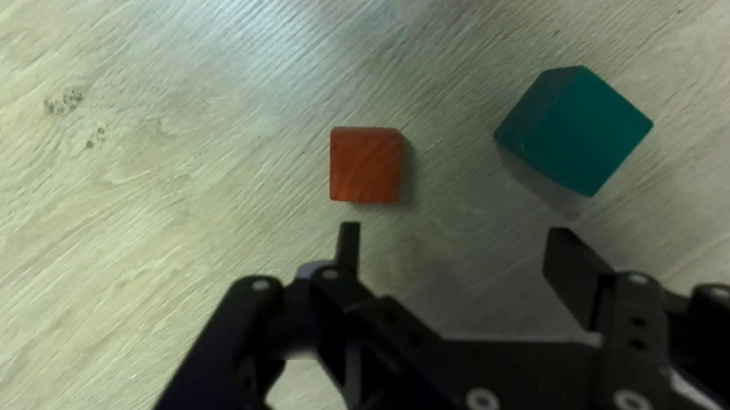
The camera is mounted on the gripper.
If the orange block at x=366, y=165 and the green block at x=579, y=134 swapped places, which way would the green block at x=579, y=134 have to move across the image, left or right?
left
Which direction, left or right in the image, do you nudge the green block at x=579, y=134 to move it farther from the orange block at x=366, y=165?
right
